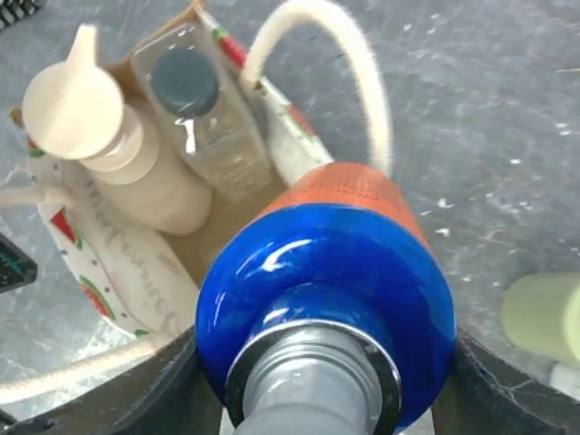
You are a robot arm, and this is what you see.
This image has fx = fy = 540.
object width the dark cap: 3.5 centimeters.
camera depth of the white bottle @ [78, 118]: 25.4 centimeters.
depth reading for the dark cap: 28.1 centimeters.
